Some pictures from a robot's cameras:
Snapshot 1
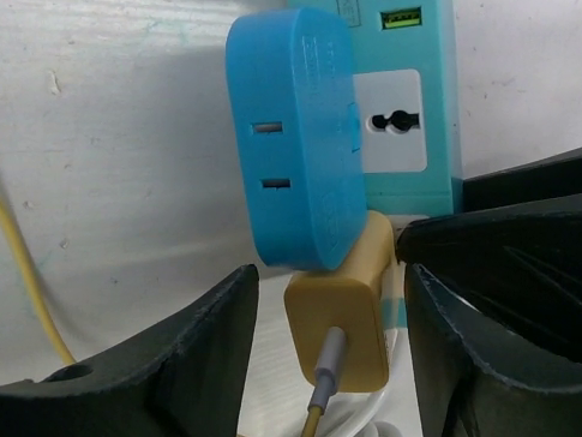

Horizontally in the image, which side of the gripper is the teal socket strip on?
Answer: right
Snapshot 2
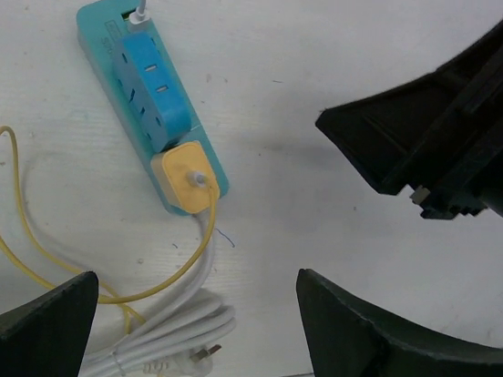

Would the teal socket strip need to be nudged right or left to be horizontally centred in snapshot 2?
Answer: right
